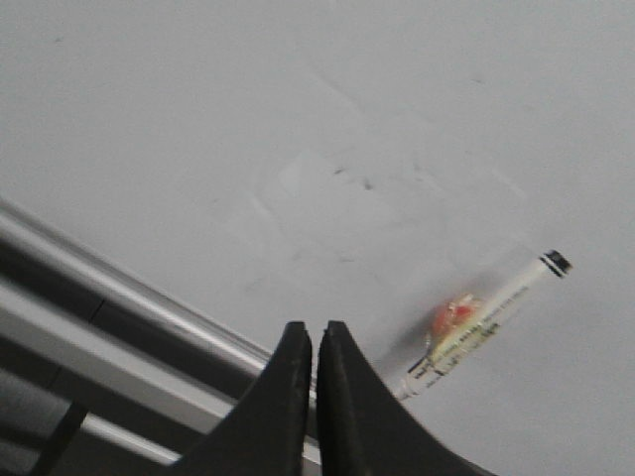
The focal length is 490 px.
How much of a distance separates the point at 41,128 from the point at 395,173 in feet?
0.551

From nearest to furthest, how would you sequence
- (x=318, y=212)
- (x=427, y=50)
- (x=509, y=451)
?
(x=427, y=50) → (x=318, y=212) → (x=509, y=451)

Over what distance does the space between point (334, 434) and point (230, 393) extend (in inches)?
8.99

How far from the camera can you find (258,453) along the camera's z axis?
0.065 metres

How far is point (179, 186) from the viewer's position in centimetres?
24.1

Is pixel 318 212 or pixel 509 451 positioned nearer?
pixel 318 212

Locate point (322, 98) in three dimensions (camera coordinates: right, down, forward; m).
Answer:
(0.002, -0.055, 0.226)

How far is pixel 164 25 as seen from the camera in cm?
21.3

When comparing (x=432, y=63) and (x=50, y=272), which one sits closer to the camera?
(x=432, y=63)

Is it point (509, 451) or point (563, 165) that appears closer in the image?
point (563, 165)

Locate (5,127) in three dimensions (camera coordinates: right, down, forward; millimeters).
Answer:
(-145, -42, 228)

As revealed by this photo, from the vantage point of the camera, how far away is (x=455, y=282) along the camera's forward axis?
0.269 m

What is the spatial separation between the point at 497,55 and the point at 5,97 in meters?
0.222

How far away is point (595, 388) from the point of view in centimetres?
30.7

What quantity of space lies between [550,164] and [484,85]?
2.12 inches

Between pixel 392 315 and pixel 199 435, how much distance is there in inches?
5.64

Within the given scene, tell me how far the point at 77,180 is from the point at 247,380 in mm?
145

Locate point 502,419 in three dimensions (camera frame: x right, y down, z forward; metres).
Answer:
(0.118, 0.129, 0.316)

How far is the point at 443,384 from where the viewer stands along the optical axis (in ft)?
0.979

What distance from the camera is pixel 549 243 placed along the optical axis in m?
0.261

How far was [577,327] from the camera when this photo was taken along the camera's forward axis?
0.286 meters

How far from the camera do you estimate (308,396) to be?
0.276ft

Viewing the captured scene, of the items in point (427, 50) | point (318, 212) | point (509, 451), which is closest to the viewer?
point (427, 50)
